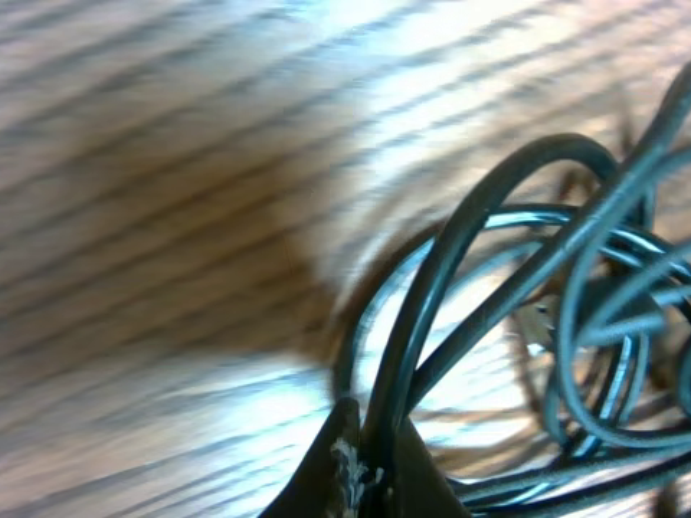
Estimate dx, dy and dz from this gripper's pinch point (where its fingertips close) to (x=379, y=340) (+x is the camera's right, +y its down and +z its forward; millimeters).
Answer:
(3, -15, 16)

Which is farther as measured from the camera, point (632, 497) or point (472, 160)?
point (632, 497)

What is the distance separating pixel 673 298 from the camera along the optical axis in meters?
0.119

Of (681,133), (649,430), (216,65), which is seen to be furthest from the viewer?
(649,430)

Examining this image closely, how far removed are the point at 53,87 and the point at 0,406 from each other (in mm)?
65

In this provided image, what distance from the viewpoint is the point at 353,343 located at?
0.109 m

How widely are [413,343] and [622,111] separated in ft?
0.249

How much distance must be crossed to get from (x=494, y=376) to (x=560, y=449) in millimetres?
35

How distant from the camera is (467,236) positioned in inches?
3.73

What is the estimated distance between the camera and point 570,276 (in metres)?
0.107

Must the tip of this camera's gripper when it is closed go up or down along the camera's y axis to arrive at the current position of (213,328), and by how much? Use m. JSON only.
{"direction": "up", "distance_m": 0.019}

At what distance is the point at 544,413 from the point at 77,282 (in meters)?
0.118

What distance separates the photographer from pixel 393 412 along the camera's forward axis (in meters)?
0.084

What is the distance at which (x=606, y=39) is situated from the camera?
0.102 m

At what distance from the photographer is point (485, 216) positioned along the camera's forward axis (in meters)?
0.096

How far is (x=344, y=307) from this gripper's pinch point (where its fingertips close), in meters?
0.027

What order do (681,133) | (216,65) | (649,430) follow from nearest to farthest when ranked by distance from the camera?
(216,65) < (681,133) < (649,430)

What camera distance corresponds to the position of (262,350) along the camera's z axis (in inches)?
4.20

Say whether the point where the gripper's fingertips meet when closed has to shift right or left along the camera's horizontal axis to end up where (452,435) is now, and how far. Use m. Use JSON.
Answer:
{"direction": "right", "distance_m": 0.023}

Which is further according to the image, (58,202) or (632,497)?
(632,497)

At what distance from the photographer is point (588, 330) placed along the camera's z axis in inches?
4.42

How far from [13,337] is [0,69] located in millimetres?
50

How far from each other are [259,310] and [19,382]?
0.164 feet

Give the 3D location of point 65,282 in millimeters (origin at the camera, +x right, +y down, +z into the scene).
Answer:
(-55, 5, 96)

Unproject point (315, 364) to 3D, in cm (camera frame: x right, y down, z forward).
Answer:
(-0.7, 2.5, 11.0)

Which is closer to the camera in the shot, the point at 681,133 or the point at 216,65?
the point at 216,65

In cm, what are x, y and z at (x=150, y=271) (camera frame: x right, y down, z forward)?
(-4.0, 0.3, 9.8)
